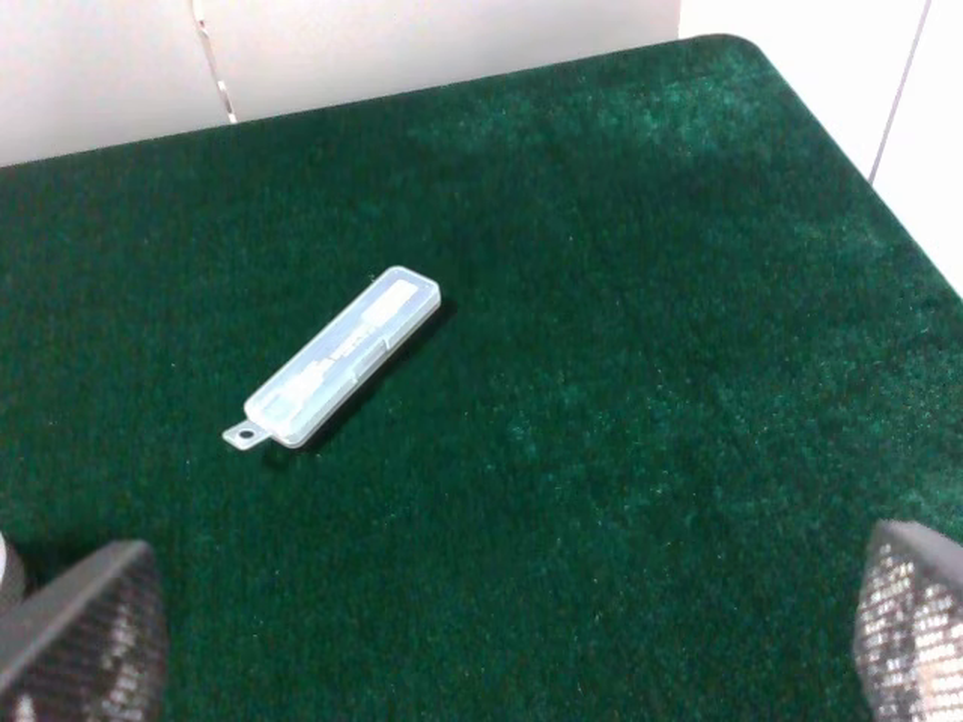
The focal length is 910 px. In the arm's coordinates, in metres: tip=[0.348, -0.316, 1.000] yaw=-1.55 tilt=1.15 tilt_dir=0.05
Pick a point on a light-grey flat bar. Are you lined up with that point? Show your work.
Light-grey flat bar: at (336, 358)
Going straight down, the gripper lands: below the image
Gap right in the image ≈ -0.086 m
Gap up in the image ≈ 0.277 m
Image right, in the arm's axes = (cos(yaw), sin(yaw)) = (cos(-1.55), sin(-1.55)) = (0.021, -1.000)
Image up, in the arm's axes = (-sin(yaw), cos(yaw)) = (1.000, 0.021)
Move = gap right × image right + gap up × image up = -0.086 × (0.021, -1.000) + 0.277 × (1.000, 0.021) = (0.275, 0.092) m
Target = tip + move = (0.348, -0.316) + (0.275, 0.092) = (0.623, -0.224) m
Distance to move = √(0.275² + 0.092²) = 0.290 m
Lined up (within 0.02 m)? 0.290 ≥ 0.02, so no
